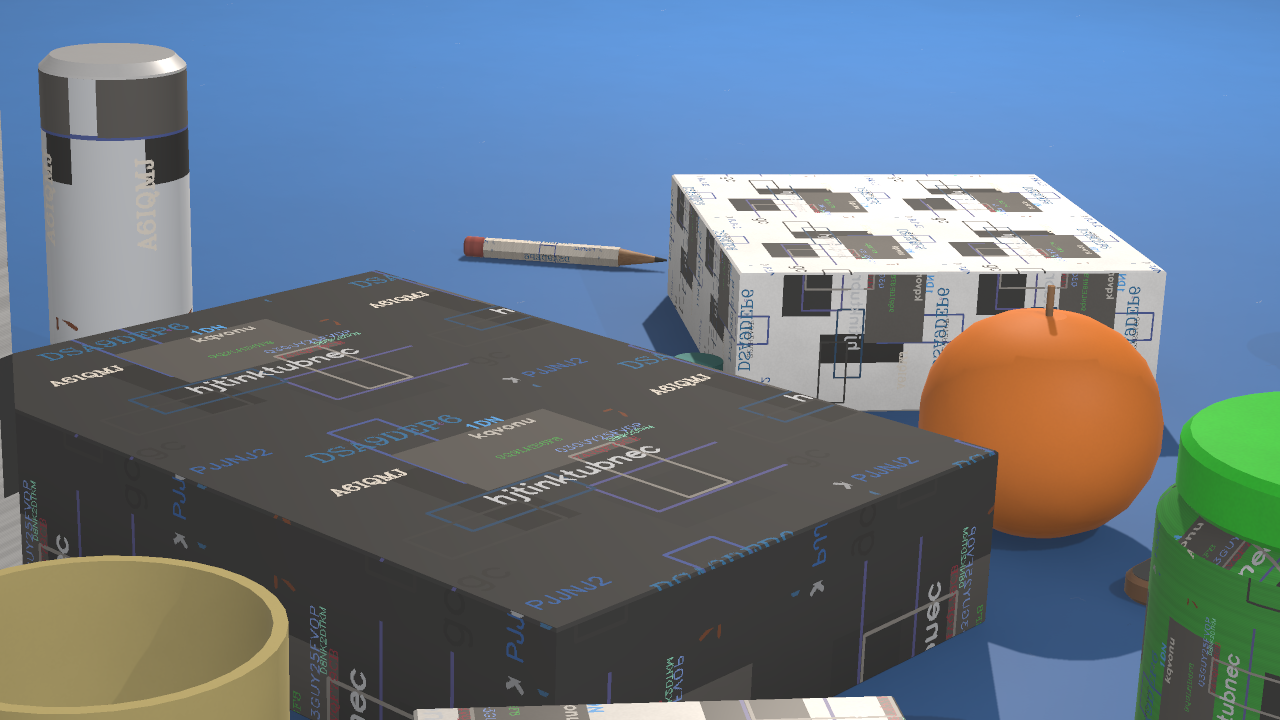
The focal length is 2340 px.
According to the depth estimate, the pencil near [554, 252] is 1.109 m from the camera.
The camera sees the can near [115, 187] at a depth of 0.845 m.
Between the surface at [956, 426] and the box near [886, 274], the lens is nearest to the surface at [956, 426].
